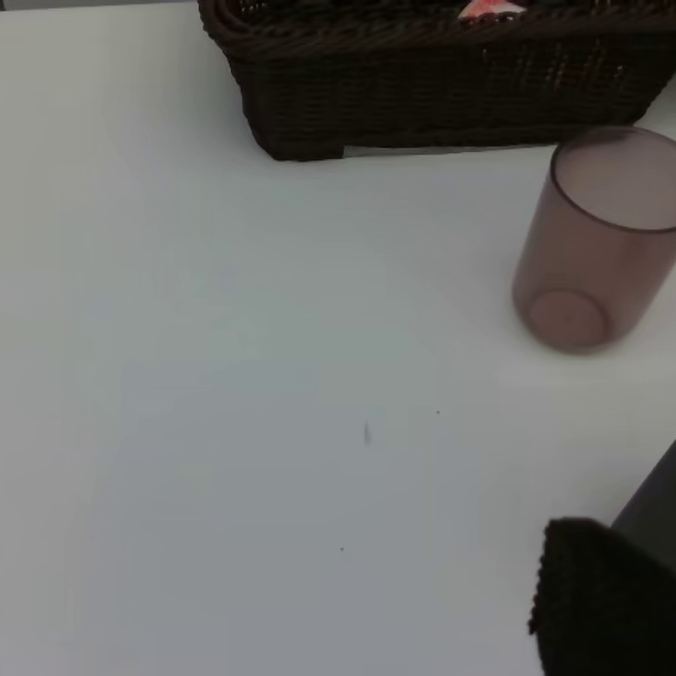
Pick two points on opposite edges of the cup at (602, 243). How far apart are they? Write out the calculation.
Actual span ≈ 11.8 cm
Edge pixels: (568, 352), (640, 128)
Span in pixels = √((640 - 568)² + (352 - 128)²) = 235 px
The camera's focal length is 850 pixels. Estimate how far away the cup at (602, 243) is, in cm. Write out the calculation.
Depth = focal length × actual span / span in pixels = 850 × 11.8 / 235 = 42.7 cm
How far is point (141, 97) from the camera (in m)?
0.618
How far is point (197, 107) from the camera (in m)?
0.608
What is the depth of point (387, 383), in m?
0.453
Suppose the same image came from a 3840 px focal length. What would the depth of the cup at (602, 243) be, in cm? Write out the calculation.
Depth = focal length × actual span / span in pixels = 3840 × 11.8 / 235 = 192.8 cm
